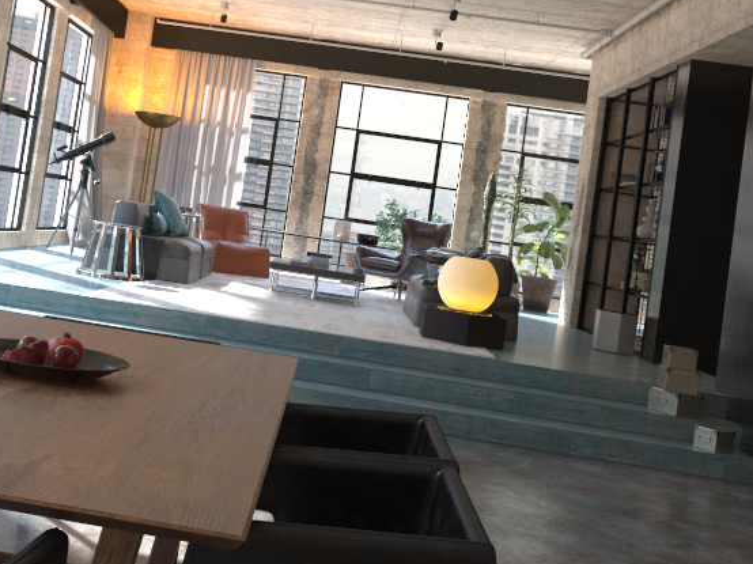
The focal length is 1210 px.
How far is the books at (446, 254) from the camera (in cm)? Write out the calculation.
Opposite edges: (425, 255), (472, 255)
Physical size ~ 48.5 cm
Size in the image = 472 - 425 = 47 px
Depth = focal length * physical size / size in the image = 1210 * 48.5 / 47 = 1248.6 cm
